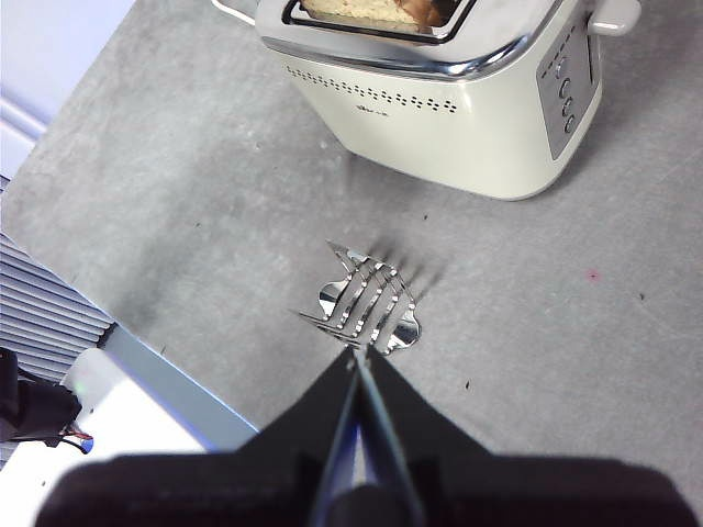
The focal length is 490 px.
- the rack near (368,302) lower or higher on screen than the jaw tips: higher
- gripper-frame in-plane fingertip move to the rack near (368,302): 0.3 in right / 5.2 in down
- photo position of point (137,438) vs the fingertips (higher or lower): lower
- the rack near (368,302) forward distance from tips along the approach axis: 12.5 in
